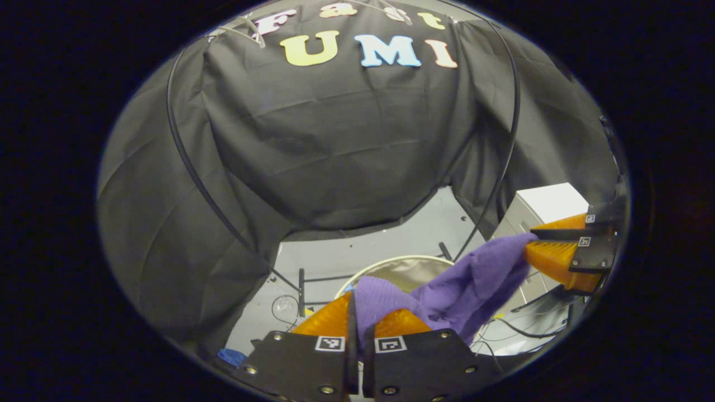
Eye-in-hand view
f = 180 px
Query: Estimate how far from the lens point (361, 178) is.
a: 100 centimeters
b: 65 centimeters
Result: a
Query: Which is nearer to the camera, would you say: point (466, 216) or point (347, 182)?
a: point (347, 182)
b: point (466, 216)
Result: a
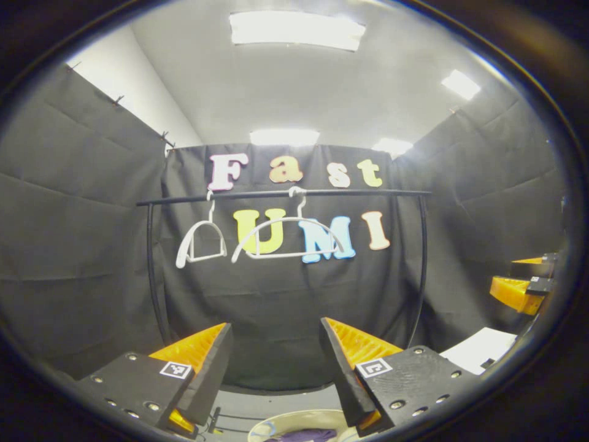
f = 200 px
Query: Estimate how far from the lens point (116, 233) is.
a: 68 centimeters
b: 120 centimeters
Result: a
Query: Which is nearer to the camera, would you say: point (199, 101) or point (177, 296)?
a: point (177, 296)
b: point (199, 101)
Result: a
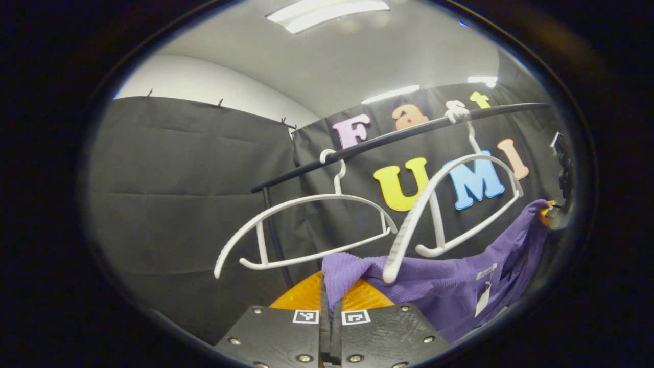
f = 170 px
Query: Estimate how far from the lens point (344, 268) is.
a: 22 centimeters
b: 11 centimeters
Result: b
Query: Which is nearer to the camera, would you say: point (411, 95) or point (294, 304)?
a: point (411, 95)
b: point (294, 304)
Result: b
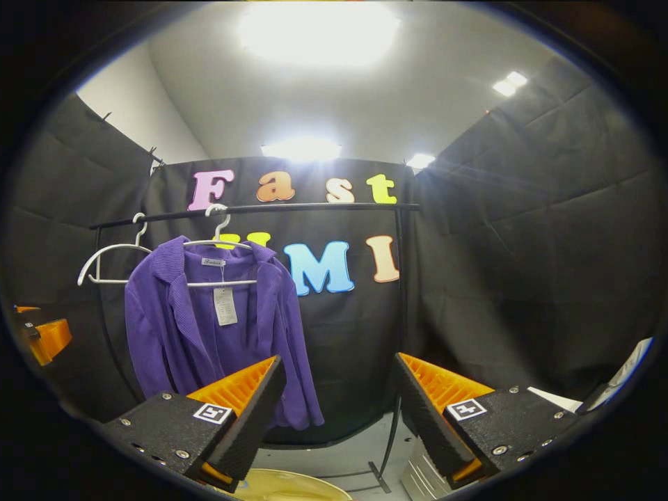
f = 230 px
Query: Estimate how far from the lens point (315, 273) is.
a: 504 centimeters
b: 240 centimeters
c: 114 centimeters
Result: c
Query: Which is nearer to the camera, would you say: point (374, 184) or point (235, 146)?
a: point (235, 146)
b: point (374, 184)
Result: b
